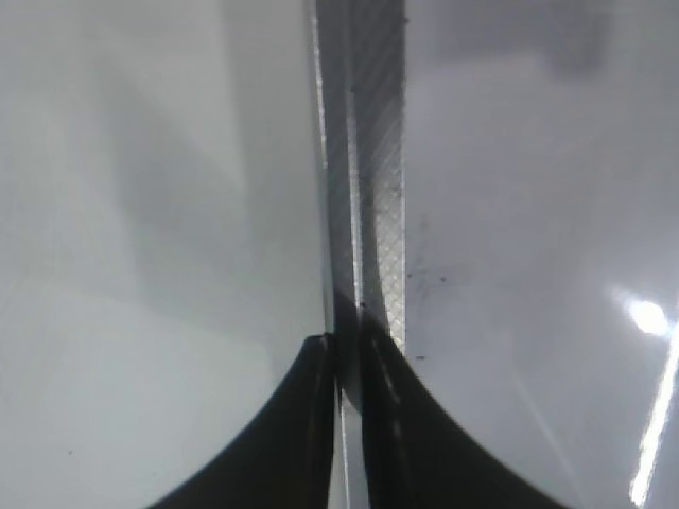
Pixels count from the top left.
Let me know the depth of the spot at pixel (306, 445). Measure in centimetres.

Around 7.5 cm.

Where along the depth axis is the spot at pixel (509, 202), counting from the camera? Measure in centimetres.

About 12.2 cm.

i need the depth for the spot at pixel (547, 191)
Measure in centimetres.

12.2 cm.

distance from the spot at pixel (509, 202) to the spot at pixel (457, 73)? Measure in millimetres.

Just about 33 mm.

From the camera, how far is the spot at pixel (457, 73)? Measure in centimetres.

The camera is 10.8 cm from the spot at pixel (457, 73).

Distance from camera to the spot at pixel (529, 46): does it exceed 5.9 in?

no

